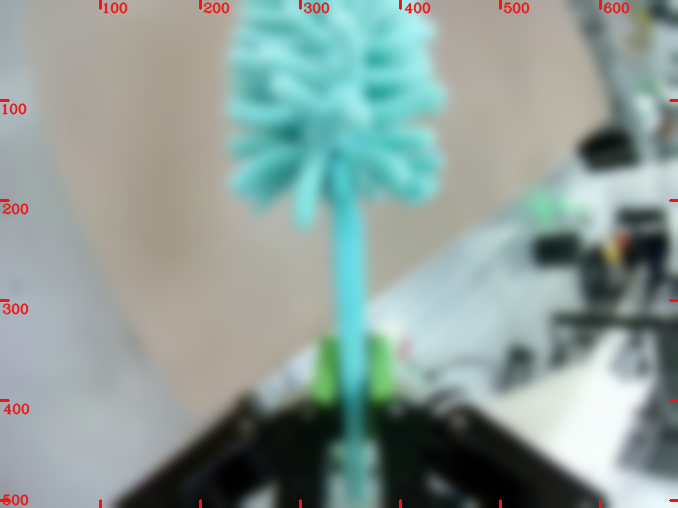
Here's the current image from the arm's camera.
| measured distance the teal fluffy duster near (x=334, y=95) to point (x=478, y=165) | 472 mm |
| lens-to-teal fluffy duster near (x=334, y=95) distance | 112 mm |
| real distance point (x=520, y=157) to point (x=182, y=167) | 522 mm |
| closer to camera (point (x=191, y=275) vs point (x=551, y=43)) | point (x=191, y=275) |
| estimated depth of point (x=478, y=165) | 528 mm |
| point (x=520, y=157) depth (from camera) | 583 mm |
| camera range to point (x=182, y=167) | 337 mm |
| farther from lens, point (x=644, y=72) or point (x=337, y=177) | point (x=644, y=72) |
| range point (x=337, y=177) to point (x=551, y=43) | 867 mm |
